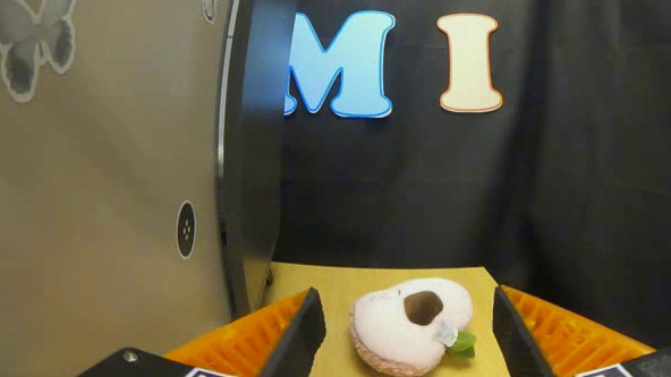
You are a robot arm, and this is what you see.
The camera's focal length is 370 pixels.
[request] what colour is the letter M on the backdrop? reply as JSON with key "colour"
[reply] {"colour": "blue"}
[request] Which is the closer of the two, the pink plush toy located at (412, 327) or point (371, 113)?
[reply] The pink plush toy located at (412, 327).
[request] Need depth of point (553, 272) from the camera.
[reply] 79 cm.
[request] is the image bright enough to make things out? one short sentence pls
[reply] Yes, it's lit well enough to make out the main objects clearly.
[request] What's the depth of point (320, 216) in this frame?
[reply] 85 cm.
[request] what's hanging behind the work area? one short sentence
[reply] A black cloth-like backdrop hangs behind it.
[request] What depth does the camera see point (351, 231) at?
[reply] 86 cm.
